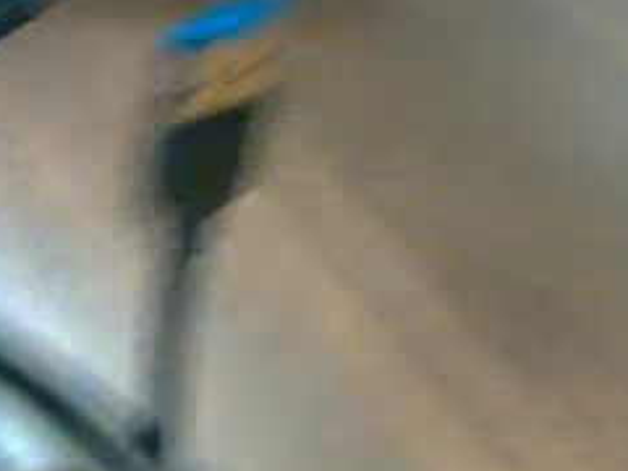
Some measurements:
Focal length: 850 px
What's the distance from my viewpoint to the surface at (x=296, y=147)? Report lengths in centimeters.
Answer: The surface at (x=296, y=147) sits about 68.6 cm away.
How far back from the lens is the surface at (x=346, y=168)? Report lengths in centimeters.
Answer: I'd say 66.1 cm.
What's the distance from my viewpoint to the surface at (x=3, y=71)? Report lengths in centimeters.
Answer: That's 80.7 cm.
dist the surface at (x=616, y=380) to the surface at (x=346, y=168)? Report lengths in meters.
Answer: approx 0.267 m
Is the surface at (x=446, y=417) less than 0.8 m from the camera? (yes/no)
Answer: yes
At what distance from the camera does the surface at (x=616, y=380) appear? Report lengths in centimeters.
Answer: Its depth is about 49.8 cm.
